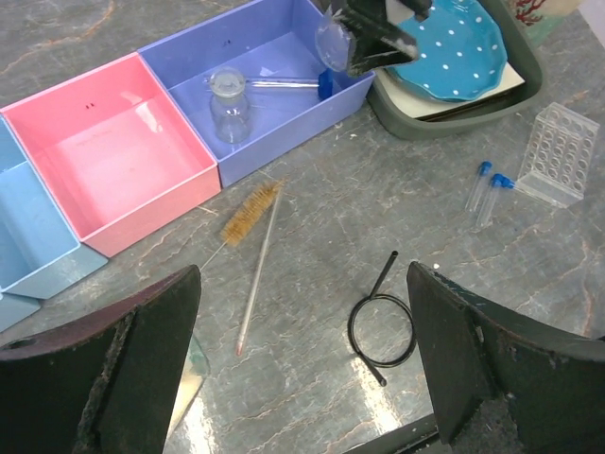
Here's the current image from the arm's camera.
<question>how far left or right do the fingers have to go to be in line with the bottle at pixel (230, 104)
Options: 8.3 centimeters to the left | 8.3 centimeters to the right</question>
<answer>8.3 centimeters to the left</answer>
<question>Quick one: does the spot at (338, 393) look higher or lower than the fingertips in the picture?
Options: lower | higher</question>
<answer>lower</answer>
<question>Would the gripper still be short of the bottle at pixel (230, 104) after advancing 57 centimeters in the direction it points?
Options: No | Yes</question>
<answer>No</answer>
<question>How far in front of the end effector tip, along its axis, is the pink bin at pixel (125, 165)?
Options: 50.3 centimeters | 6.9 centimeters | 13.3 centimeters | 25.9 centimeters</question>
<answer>25.9 centimeters</answer>
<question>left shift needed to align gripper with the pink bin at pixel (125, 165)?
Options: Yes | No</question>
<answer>Yes</answer>
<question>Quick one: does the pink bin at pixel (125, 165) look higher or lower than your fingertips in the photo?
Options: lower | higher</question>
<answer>higher</answer>
